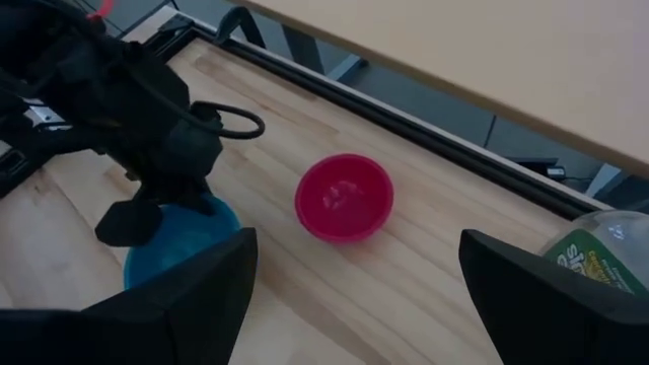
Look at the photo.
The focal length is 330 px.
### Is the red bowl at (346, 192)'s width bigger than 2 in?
Yes.

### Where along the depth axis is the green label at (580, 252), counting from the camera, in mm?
About 263 mm.

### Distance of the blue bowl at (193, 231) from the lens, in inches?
About 16.0 in.

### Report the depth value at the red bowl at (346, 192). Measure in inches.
About 16.8 in.

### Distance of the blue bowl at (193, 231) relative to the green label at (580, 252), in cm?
About 39.6 cm.

